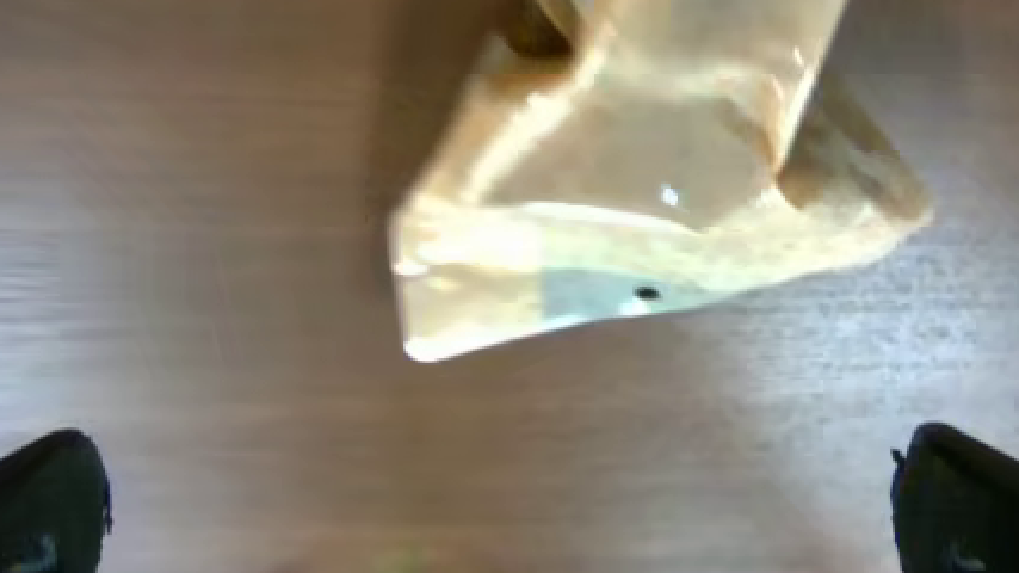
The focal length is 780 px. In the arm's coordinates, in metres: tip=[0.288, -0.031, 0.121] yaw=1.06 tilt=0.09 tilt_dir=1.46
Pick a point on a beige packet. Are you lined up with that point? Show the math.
Beige packet: at (652, 177)
Spot straight below the gripper: (481, 156)
Error right in the image ≈ 0.040 m
Error up in the image ≈ 0.000 m
Image right, in the arm's axes = (cos(yaw), sin(yaw)) = (cos(1.06), sin(1.06)) = (0.489, 0.872)
Image up, in the arm's axes = (-sin(yaw), cos(yaw)) = (-0.872, 0.489)
Move = error right * image right + error up * image up = 0.040 * (0.489, 0.872) + 0.000 * (-0.872, 0.489) = (0.020, 0.035) m
New position = tip + move = (0.288, -0.031) + (0.020, 0.035) = (0.308, 0.004) m
Length of the move = sqrt(0.020^2 + 0.035^2) = 0.040 m
Lined up (within 0.02 m)? 0.040 >= 0.02, so no
